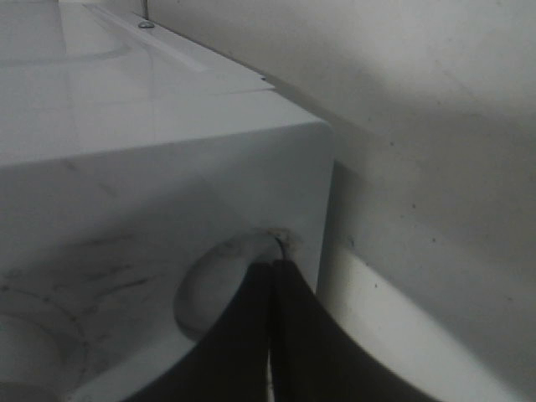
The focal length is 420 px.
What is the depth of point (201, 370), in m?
0.068
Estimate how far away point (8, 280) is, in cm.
8.2
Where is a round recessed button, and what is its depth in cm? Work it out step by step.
Position in the image: (219, 280)
Opposite edges: (175, 319), (284, 228)
Size in the image = sqrt((284 - 175)^2 + (319 - 228)^2) = 142 px
True size: about 3.6 cm
Depth = focal length * true size / size in the image = 420 * 3.6 / 142 = 10.6 cm
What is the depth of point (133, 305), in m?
0.099
